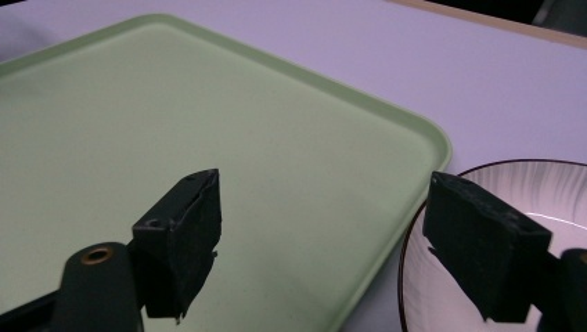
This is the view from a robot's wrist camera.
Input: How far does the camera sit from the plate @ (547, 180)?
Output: ~168 mm
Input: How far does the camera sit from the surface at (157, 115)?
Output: ~249 mm
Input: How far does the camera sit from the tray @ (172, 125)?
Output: ~240 mm
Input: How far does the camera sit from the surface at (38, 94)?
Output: ~280 mm
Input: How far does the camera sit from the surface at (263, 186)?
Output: ~196 mm
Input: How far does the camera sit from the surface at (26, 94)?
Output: ~280 mm
